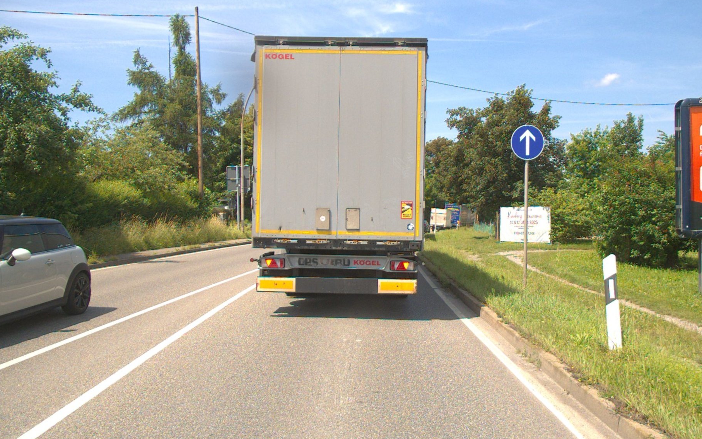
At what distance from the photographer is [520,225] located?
32.4 meters

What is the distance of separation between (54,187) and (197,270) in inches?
231

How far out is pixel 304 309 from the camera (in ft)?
32.6

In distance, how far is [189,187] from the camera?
3370cm

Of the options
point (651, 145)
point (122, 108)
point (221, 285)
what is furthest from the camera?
point (122, 108)

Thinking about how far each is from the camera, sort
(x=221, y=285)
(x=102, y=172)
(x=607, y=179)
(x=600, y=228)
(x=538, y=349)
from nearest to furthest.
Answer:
1. (x=538, y=349)
2. (x=221, y=285)
3. (x=607, y=179)
4. (x=600, y=228)
5. (x=102, y=172)

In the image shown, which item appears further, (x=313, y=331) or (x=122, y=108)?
(x=122, y=108)

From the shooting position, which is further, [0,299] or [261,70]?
[261,70]

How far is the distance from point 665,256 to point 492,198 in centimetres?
1716

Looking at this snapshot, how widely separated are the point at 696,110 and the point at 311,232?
9244 mm

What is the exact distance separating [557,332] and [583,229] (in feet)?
85.8

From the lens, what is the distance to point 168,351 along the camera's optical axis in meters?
6.90

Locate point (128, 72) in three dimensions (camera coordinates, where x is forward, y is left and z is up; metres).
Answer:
(41.41, 14.66, 9.24)

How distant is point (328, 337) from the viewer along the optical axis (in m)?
7.91

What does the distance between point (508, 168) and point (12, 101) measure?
2635cm

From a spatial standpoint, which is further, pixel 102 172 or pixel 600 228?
pixel 102 172

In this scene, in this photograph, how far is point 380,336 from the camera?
26.3 feet

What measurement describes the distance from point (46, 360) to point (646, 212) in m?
17.5

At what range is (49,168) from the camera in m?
19.0

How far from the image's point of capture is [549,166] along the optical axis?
38078mm

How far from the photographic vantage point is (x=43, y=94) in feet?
58.9

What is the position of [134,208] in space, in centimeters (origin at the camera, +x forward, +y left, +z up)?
(2473, 853, 40)

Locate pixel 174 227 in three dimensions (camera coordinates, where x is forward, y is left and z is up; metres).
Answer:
(26.26, 7.39, -0.30)
